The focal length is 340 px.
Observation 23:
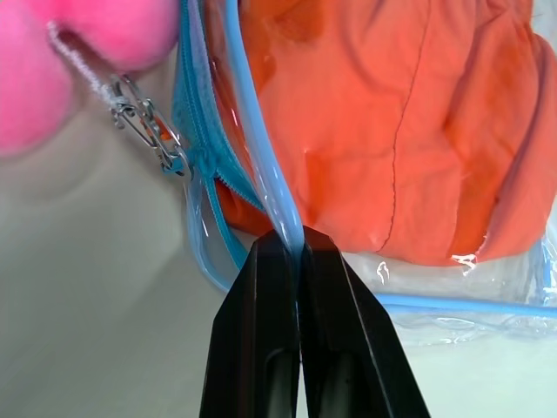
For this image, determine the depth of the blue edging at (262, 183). 9 cm
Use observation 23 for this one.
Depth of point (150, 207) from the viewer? 12 cm
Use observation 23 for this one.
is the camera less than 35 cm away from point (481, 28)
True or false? True
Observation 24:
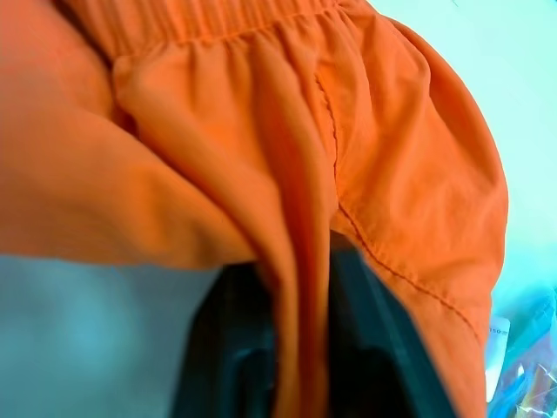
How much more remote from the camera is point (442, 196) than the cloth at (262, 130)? 4 cm
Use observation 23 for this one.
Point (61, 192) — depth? 11 cm
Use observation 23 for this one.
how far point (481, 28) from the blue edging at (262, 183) 16 cm
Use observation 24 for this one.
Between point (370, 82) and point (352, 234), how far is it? 5 cm
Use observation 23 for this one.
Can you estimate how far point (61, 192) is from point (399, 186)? 13 cm
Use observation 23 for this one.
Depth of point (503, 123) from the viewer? 17 cm
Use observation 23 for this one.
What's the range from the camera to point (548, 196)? 17 cm
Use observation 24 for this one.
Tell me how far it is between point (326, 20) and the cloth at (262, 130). 5 cm
